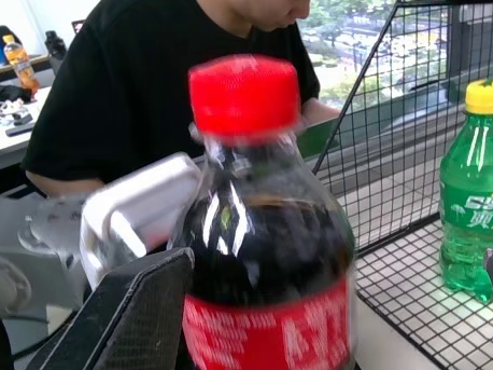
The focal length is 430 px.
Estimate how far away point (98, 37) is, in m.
0.625
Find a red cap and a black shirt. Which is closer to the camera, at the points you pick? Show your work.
Red cap: pixel (244, 96), depth ≈ 11.7 cm
Black shirt: pixel (115, 114), depth ≈ 66.0 cm
Comparison: 11.7 < 66.0
Answer: red cap
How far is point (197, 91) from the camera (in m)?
0.123
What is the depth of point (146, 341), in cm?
7.4
